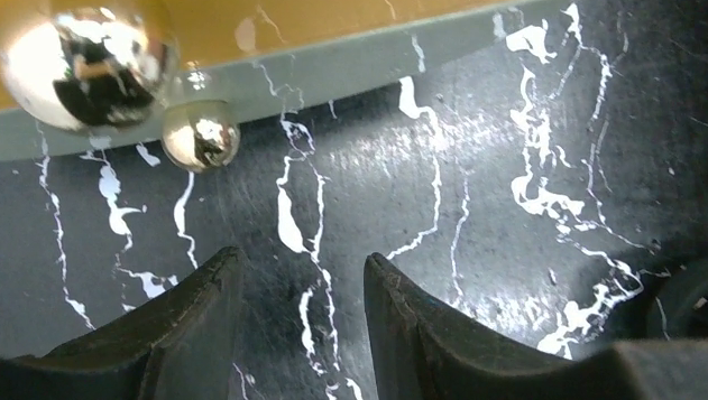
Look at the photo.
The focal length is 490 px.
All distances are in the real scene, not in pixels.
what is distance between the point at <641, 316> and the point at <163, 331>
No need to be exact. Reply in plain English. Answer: The distance from the point at <641, 316> to the point at <163, 331> is 8 inches.
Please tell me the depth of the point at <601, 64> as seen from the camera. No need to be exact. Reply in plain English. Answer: The point at <601, 64> lies at roughly 8 inches from the camera.
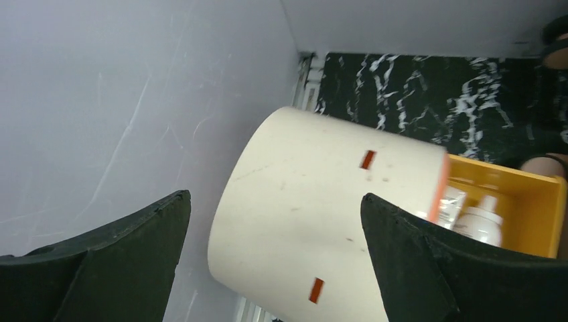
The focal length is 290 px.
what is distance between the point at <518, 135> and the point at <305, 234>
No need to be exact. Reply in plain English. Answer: The distance from the point at <518, 135> to the point at <305, 234> is 16 inches.
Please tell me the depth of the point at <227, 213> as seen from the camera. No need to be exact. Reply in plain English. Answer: The point at <227, 213> lies at roughly 10 inches from the camera.
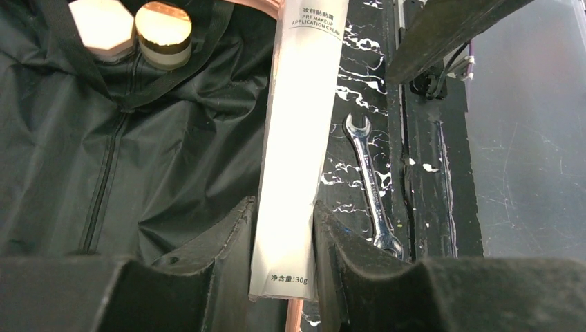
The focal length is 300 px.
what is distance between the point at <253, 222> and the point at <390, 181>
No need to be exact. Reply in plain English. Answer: The distance from the point at <253, 222> to the point at <390, 181> is 14 inches.
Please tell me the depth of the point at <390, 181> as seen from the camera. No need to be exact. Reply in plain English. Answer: The point at <390, 181> lies at roughly 17 inches from the camera.
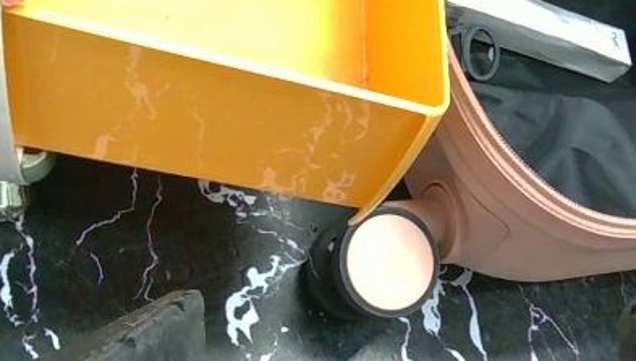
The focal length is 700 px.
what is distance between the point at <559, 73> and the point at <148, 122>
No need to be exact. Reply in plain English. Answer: The distance from the point at <559, 73> to the point at <148, 122> is 14 inches.
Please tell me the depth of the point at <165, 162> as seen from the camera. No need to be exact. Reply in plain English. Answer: The point at <165, 162> lies at roughly 10 inches from the camera.
